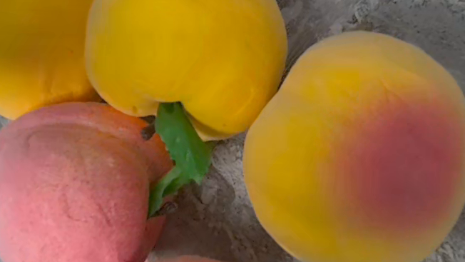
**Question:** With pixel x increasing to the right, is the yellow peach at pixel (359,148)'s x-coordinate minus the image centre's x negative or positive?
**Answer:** positive

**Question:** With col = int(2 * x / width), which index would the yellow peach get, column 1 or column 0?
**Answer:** column 1

